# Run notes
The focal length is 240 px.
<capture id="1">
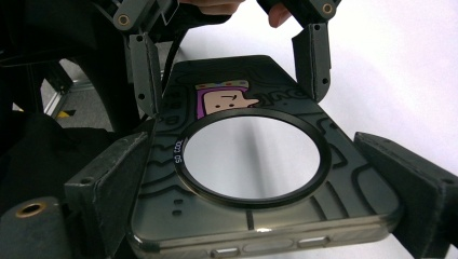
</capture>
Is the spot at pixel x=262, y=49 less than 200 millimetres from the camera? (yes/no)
No.
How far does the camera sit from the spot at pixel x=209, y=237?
Approximately 61 millimetres.
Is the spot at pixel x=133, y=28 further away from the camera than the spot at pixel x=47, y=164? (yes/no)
No.
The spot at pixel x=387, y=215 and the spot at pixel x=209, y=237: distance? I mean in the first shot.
Approximately 49 millimetres.
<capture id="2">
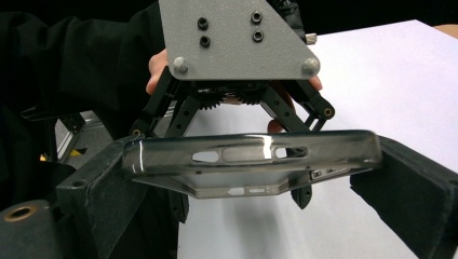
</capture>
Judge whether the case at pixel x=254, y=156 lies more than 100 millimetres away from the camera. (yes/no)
No.
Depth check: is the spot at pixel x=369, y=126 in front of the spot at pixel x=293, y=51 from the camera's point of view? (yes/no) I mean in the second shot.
No.
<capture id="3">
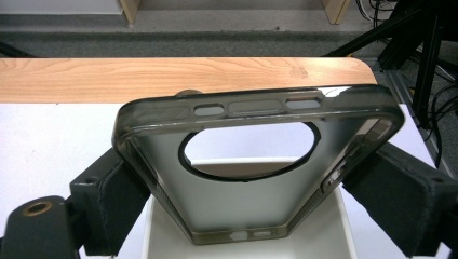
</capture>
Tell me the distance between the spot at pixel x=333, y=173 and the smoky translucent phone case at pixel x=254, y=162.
Approximately 41 millimetres.
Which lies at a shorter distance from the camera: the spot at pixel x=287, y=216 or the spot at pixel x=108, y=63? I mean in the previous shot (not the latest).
The spot at pixel x=287, y=216.
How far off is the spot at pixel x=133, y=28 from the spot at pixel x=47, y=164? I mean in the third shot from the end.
Approximately 190 millimetres.
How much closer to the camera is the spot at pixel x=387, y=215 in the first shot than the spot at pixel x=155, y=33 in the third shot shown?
1290 millimetres.
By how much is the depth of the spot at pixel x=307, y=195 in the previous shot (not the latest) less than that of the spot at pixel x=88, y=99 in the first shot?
1041 millimetres.
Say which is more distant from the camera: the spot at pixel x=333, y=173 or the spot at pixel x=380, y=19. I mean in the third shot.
The spot at pixel x=380, y=19.
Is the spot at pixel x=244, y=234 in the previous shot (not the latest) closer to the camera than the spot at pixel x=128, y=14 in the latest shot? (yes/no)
Yes.
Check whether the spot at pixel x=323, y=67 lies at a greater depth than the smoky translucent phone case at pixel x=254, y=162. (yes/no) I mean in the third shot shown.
Yes.
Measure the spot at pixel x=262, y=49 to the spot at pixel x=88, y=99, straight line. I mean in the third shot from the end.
Approximately 1163 millimetres.
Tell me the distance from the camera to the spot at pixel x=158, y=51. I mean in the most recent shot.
Approximately 1284 millimetres.
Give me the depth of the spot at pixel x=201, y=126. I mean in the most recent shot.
Approximately 55 millimetres.
